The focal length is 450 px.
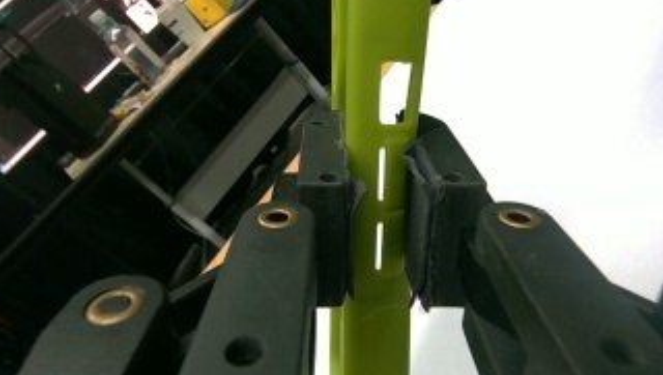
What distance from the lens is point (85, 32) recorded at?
1467 mm

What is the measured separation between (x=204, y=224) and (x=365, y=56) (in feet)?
5.494

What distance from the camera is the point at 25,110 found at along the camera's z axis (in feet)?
3.629

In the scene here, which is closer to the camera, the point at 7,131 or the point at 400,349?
the point at 400,349

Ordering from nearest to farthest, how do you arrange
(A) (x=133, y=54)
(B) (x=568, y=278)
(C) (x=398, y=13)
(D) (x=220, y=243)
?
1. (B) (x=568, y=278)
2. (C) (x=398, y=13)
3. (A) (x=133, y=54)
4. (D) (x=220, y=243)

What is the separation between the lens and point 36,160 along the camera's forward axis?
4.701ft

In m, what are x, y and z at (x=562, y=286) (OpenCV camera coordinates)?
(0.031, 0.013, 0.060)

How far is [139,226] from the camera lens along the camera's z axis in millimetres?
1695

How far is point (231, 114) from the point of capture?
1.959 m

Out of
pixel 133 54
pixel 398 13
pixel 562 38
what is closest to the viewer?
pixel 398 13

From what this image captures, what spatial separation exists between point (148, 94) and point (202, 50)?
20.9 cm

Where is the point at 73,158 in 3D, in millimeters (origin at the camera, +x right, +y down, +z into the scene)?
(-738, -84, 1292)

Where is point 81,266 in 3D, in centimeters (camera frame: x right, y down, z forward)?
(-87.3, 27.4, 159.6)

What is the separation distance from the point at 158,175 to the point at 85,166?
0.632 m

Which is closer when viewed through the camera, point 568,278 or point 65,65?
point 568,278

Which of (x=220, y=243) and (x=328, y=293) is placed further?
(x=220, y=243)

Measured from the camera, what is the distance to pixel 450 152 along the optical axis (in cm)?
9.2

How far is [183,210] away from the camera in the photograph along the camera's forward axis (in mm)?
1651

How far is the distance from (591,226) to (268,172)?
1975 mm

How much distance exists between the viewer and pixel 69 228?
1.555 metres

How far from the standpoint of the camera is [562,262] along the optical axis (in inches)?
2.56

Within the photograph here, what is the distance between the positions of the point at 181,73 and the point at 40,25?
62.4cm
